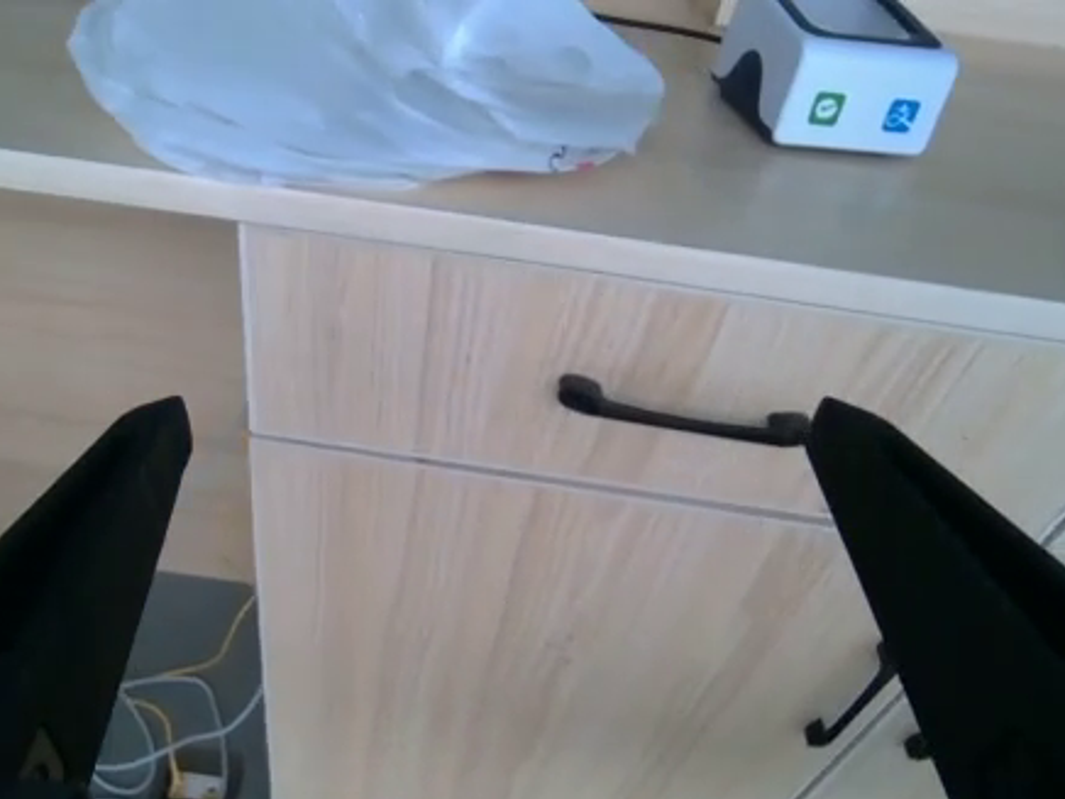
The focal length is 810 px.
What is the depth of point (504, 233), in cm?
37.4
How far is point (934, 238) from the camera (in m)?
0.404
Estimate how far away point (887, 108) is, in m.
0.438
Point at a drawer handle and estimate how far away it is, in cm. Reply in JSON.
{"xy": [580, 392], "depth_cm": 42.4}
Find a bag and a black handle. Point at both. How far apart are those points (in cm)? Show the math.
Bag: pixel (394, 94), depth: about 34.0 cm
Black handle: pixel (824, 731), depth: about 60.5 cm
Offset across the image: about 46.7 cm
Depth offset = 60.5 - 34.0 = 26.5 cm
Straight-line distance = sqrt(offset across the image^2 + depth offset^2) = sqrt(46.7^2 + 26.5^2) = 53.7 cm
